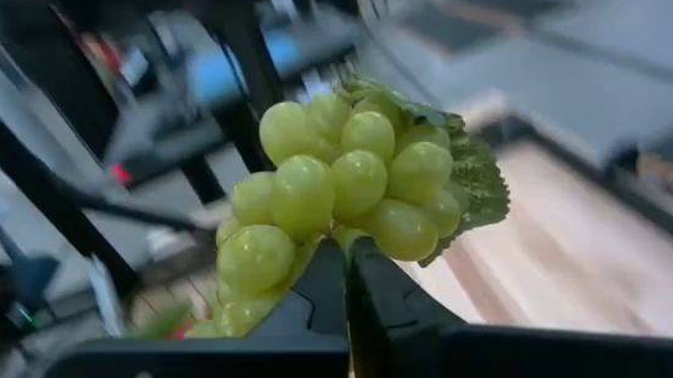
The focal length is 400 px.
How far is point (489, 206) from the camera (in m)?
0.148
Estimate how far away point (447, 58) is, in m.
2.902
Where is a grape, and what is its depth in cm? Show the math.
Position in the image: (342, 199)
Edge pixels: (359, 151), (361, 215)
Size in pixels = √((361 − 359)² + (215 − 151)²) = 64 px
True size ≈ 1.8 cm
Depth = focal length × true size / size in pixels = 400 × 1.8 / 64 = 11.2 cm
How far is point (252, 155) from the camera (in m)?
0.958
